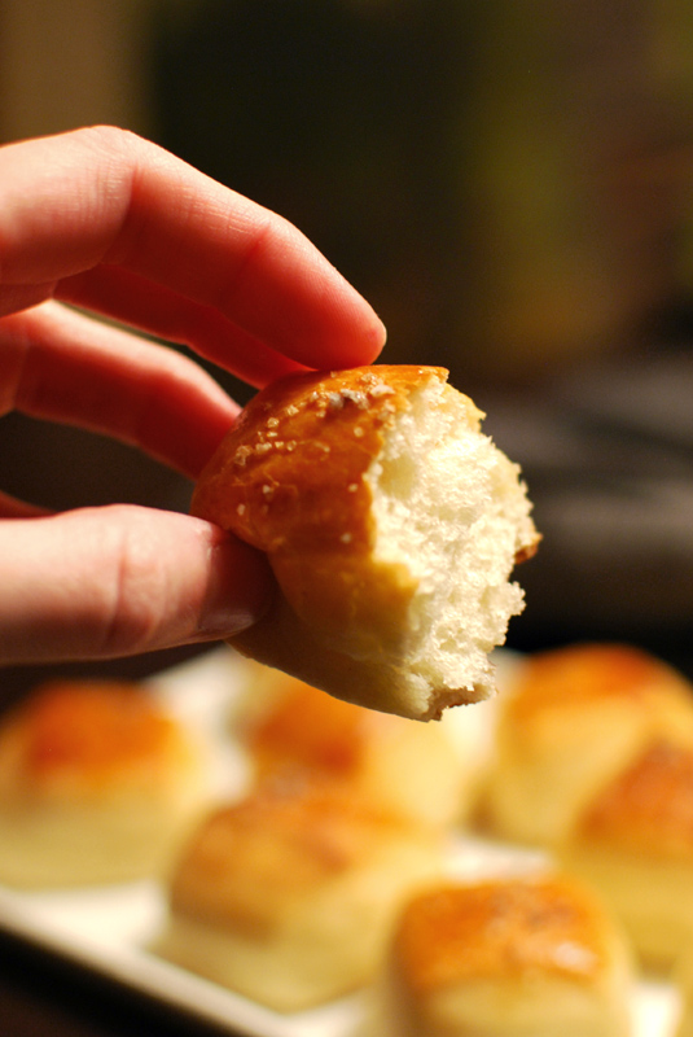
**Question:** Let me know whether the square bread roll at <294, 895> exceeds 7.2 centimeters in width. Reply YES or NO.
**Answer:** NO

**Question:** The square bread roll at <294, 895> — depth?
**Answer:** 26.7 centimeters

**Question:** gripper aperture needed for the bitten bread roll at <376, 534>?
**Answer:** 4.2 centimeters

